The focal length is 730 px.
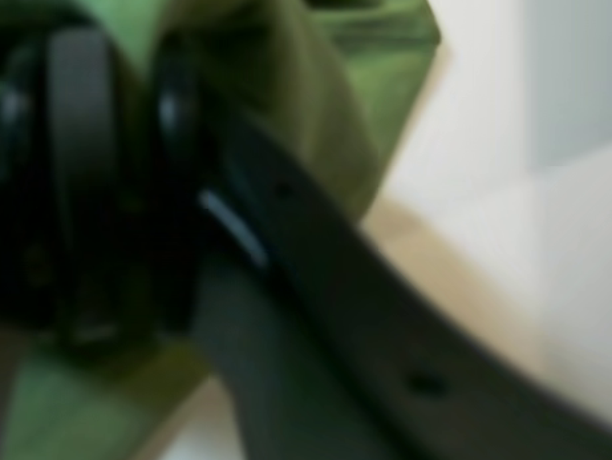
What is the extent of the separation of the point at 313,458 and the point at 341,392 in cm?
1.2

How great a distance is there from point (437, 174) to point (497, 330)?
0.171ft

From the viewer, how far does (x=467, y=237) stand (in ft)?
0.857

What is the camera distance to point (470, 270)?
25.9 centimetres

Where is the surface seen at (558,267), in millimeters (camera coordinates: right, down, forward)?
(78, 11, 266)

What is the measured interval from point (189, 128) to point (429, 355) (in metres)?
0.043

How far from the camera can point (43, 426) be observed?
0.655ft

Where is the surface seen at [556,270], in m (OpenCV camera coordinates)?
(0.078, 0.011, 0.266)

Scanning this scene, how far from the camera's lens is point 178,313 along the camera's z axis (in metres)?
0.104

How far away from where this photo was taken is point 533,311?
26.1cm

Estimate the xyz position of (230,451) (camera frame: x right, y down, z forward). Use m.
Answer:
(-0.024, 0.064, 0.224)

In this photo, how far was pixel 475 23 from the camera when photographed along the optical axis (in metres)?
0.279

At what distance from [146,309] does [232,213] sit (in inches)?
1.07

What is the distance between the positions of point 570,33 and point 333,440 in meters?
0.253

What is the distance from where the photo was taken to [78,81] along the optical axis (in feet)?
0.296

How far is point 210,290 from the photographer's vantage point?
9.5cm

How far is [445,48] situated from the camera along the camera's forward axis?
27.4 centimetres
